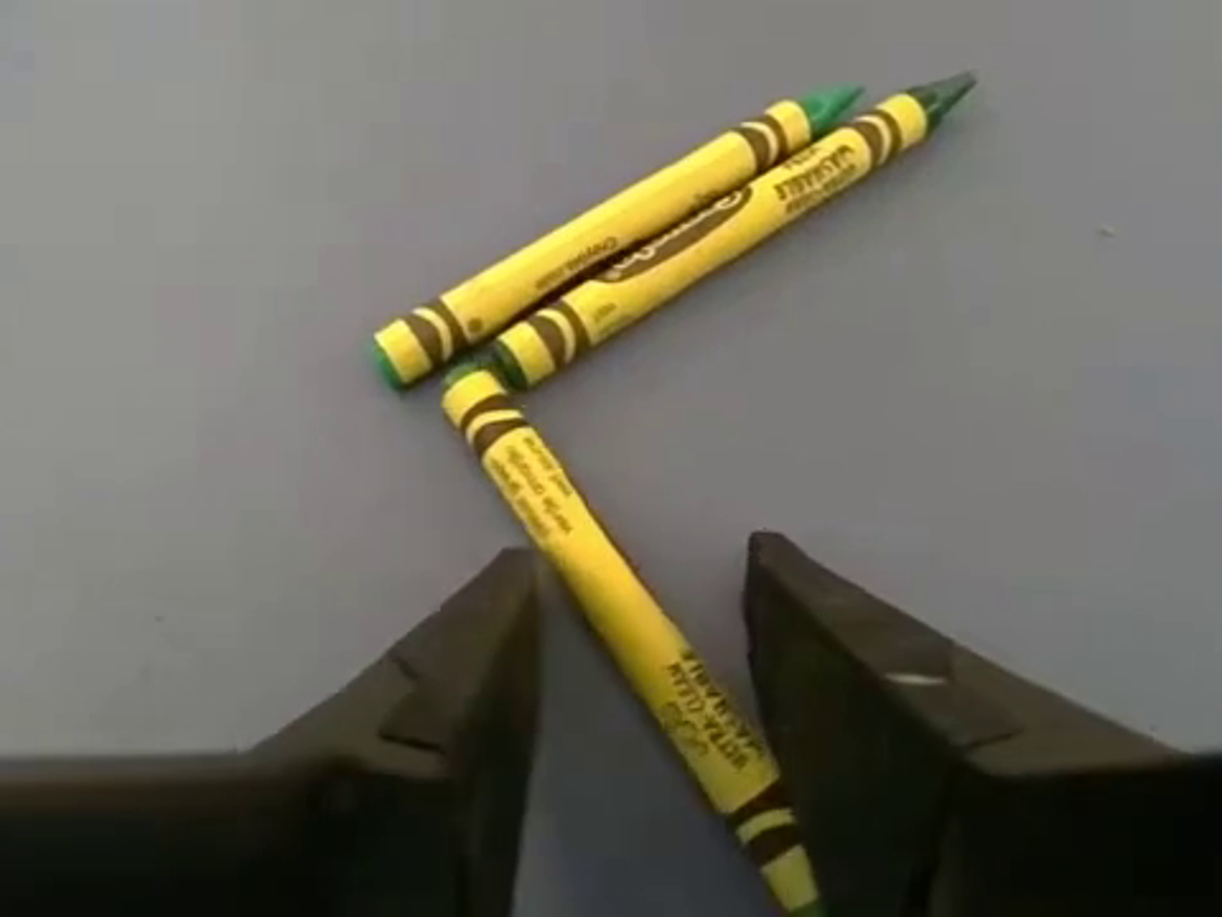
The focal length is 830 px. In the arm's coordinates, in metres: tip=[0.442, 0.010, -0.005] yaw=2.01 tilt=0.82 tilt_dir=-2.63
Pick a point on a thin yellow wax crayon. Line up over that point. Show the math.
Thin yellow wax crayon: pixel (602, 599)
Where the gripper would land: (643, 595)
Error right in the picture ≈ -0.005 m
Error up in the picture ≈ -0.002 m
Picture right, in the arm's axes = (cos(yaw), sin(yaw)) = (cos(2.01), sin(2.01)) = (-0.425, 0.905)
Picture up, in the arm's axes = (-sin(yaw), cos(yaw)) = (-0.905, -0.425)
Move = error right × picture right + error up × picture up = -0.005 × (-0.425, 0.905) + (-0.002) × (-0.905, -0.425) = (0.004, -0.004) m
Target = tip + move = (0.442, 0.010) + (0.004, -0.004) = (0.446, 0.006) m
Distance to move = √(0.004² + (-0.004)²) = 0.006 m
Lined up already (within 0.02 m)? 0.006 < 0.02, so yes
